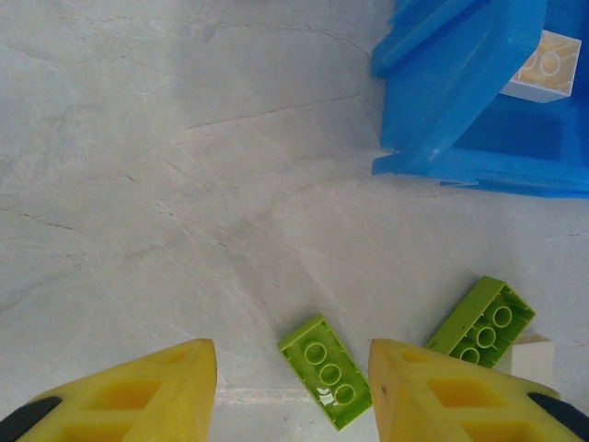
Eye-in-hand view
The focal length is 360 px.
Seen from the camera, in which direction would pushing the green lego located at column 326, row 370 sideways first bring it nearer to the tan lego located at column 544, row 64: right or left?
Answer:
right
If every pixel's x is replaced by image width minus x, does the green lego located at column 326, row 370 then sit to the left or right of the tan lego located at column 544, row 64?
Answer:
right
